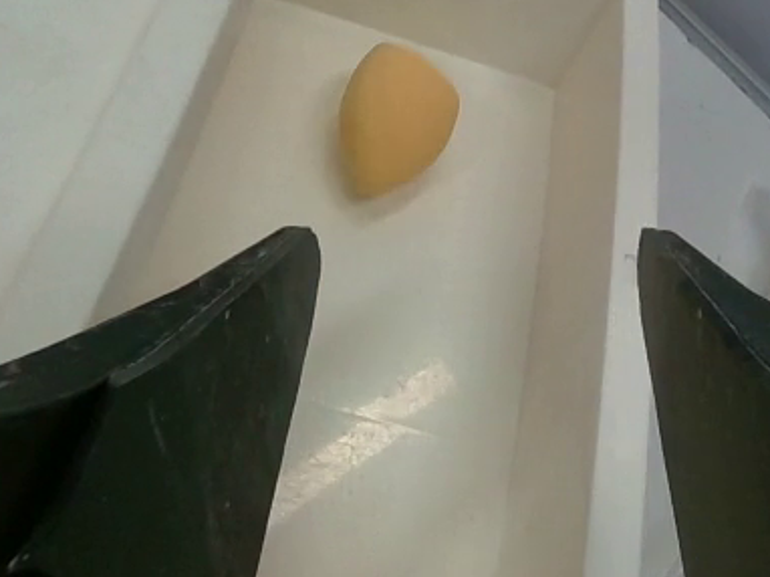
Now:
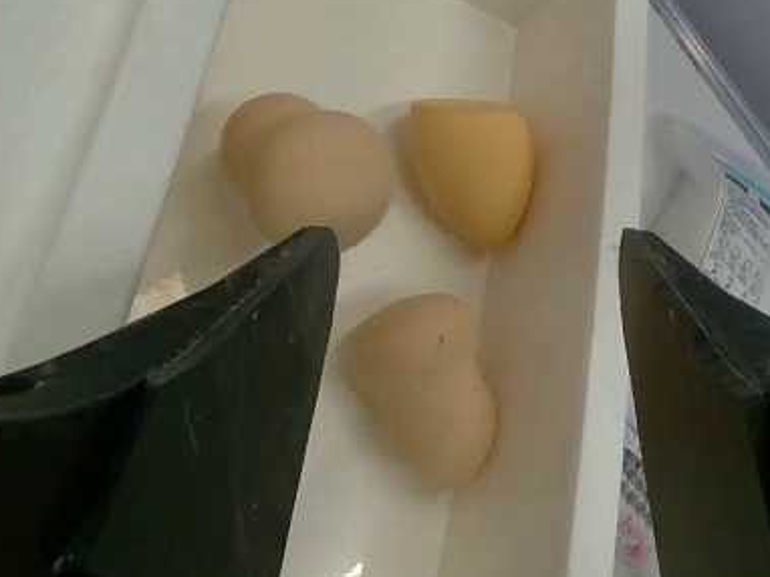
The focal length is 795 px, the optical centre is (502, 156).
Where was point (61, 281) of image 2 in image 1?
[45, 267]
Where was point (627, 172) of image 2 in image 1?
[642, 188]
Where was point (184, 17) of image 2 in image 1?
[174, 54]
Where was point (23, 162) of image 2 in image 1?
[32, 179]
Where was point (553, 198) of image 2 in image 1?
[579, 229]
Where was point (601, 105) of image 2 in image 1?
[615, 130]
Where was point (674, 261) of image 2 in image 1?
on the gripper
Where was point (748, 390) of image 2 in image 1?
on the gripper
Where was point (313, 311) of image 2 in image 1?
on the gripper
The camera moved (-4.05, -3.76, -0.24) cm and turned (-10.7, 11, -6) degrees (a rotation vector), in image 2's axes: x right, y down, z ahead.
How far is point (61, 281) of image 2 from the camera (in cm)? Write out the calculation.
In image 1: (45, 267)
Lens distortion: small
Without the rotation = (45, 267) rotated by (10.7, -11, 6) degrees = (-187, 59)
Shift in x = -187 - 61 = -248 px
Pixels from centre = -187 - 502 = -689 px
Depth = (focal length * move right - pixels from centre * move ahead) / shift = (795 * (-4.05) - (-689) * (-0.24)) / (-248) = (-3219.75 - 165.36) / (-248) = -3385.11 / (-248) = 13.6 cm
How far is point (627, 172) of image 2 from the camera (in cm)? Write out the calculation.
In image 1: (642, 188)
Lens distortion: small
Without the rotation = (642, 188) rotated by (10.7, -11, 6) degrees = (492, 46)
Shift in x = 492 - 627 = -135 px
Pixels from centre = 492 - 502 = -10 px
Depth = (focal length * move right - pixels from centre * move ahead) / shift = (795 * (-4.05) - (-10) * (-0.24)) / (-135) = (-3219.75 - 2.4) / (-135) = -3222.15 / (-135) = 23.9 cm
